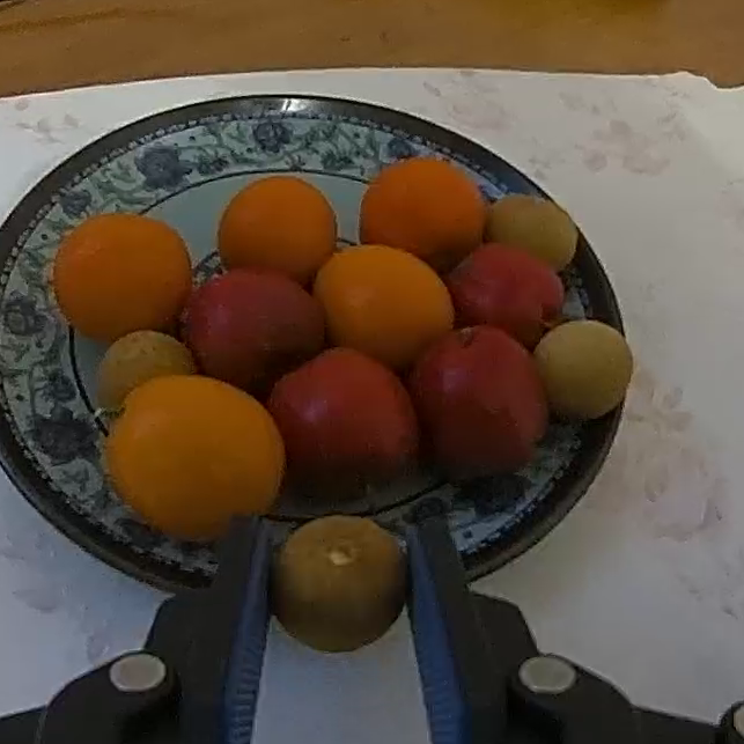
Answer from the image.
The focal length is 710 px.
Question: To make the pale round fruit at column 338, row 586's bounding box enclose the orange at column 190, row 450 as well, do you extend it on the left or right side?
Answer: left

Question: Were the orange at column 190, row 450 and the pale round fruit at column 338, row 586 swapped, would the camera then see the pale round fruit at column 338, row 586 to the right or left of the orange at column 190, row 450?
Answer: left

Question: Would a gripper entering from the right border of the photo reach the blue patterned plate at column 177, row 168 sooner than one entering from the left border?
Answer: no

